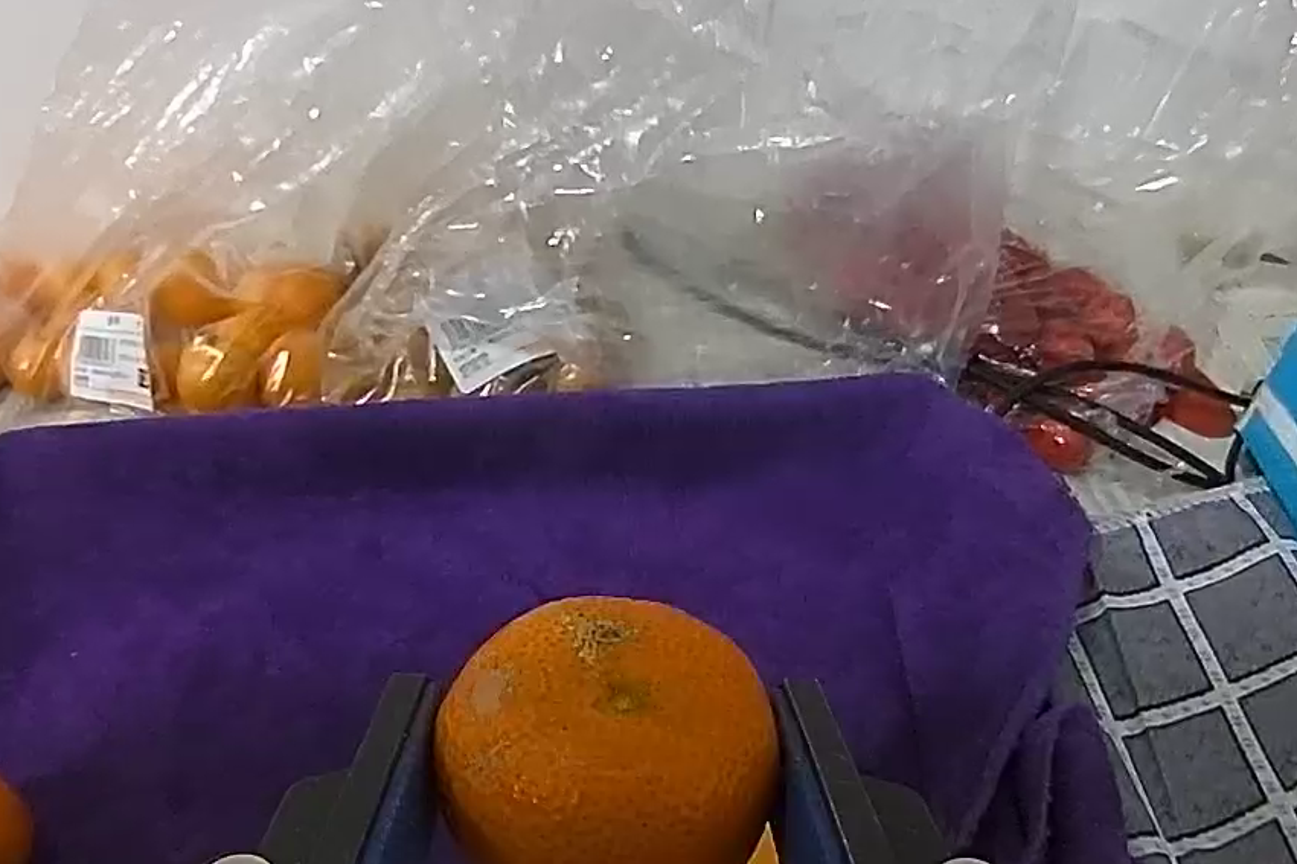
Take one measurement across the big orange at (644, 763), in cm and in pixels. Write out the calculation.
Physical size ~ 3.8 cm
Opposite edges: (433, 763), (778, 763)
Size in the image = 778 - 433 = 345 px
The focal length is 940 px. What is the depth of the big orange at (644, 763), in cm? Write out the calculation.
Depth = focal length * physical size / size in the image = 940 * 3.8 / 345 = 10.4 cm
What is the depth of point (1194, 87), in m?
0.30
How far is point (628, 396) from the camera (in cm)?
28.4
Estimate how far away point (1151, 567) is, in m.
0.25
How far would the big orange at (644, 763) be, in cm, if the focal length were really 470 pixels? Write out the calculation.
Depth = focal length * physical size / size in the image = 470 * 3.8 / 345 = 5.2 cm
